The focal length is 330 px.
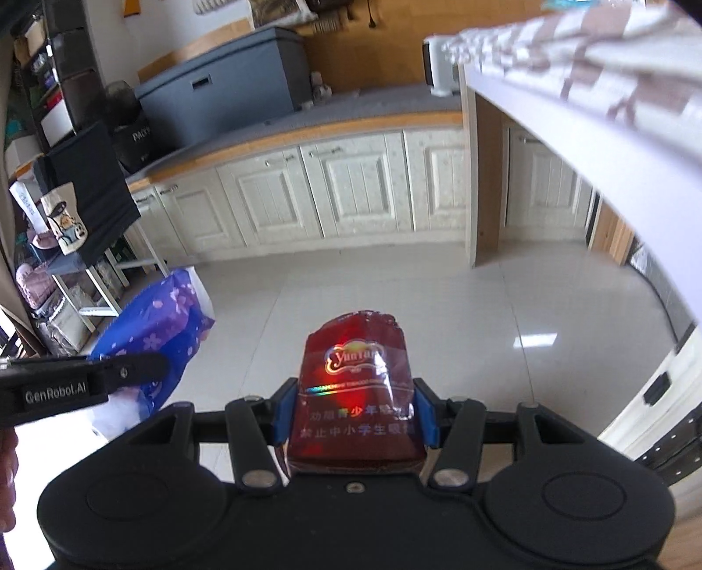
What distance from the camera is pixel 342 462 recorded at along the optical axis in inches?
3.78

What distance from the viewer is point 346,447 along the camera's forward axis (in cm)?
9.7

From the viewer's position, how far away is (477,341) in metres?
0.844

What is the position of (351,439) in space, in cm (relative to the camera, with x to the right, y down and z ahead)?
(-0.2, 4.3, 9.9)

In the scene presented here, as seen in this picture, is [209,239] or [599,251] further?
[209,239]

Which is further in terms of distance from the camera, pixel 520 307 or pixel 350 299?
pixel 350 299

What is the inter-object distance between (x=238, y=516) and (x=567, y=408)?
0.818 meters

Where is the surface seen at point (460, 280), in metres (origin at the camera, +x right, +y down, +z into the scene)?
(0.329, -0.080, 1.028)

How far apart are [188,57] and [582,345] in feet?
6.890

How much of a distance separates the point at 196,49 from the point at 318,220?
120.4 centimetres

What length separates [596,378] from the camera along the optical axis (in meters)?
0.669

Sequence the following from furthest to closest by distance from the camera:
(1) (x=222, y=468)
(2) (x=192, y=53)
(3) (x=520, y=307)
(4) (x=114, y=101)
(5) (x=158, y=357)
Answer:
1. (2) (x=192, y=53)
2. (4) (x=114, y=101)
3. (3) (x=520, y=307)
4. (1) (x=222, y=468)
5. (5) (x=158, y=357)

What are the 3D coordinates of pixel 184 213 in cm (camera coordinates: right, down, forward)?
(-74.6, -39.2, 122.1)

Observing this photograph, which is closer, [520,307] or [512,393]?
[512,393]

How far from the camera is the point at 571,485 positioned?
0.152 ft

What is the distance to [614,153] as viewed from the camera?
0.129 metres

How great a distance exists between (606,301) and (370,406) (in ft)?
3.515

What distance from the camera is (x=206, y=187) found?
1.122 m

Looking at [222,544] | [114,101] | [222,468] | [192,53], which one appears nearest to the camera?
[222,544]

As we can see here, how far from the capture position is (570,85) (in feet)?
0.454

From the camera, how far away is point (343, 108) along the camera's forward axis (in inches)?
38.98

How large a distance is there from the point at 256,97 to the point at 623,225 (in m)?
1.437

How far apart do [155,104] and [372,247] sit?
1.181 m
